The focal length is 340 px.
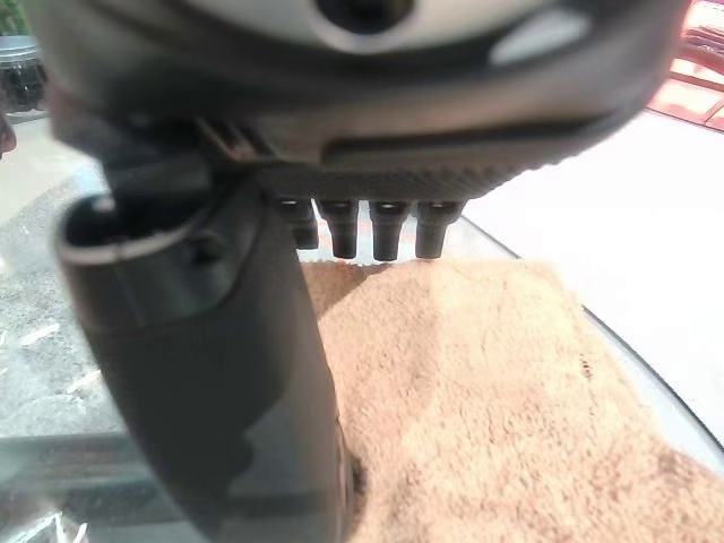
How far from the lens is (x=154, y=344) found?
0.180 ft

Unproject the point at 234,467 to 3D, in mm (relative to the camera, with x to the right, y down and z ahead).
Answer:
(-27, 39, 71)

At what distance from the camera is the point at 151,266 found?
1.96 inches

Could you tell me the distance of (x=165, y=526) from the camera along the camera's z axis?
119 millimetres

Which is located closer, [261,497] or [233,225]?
[233,225]

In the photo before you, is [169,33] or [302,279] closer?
[169,33]

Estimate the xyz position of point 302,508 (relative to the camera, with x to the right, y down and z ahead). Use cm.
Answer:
(-1.5, 5.6, 8.3)

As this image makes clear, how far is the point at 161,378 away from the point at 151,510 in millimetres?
101

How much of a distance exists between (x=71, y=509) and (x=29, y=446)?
1.18 inches

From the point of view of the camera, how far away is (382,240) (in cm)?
13.2

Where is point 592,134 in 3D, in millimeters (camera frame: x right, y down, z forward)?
(35, -23, 53)

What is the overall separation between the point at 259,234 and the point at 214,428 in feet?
0.124

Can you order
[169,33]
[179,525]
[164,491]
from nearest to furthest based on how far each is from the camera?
[169,33]
[164,491]
[179,525]

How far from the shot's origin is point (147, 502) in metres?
0.122

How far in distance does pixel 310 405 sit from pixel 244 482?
0.069 feet

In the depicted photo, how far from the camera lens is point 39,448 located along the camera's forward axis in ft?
0.421

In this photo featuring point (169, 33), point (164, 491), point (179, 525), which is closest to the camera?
point (169, 33)

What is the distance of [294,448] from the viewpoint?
0.248 feet

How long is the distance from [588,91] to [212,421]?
0.080 metres

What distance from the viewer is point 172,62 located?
4.5 cm

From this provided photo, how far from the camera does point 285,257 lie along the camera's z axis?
0.069 meters

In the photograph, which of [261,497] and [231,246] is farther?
[261,497]
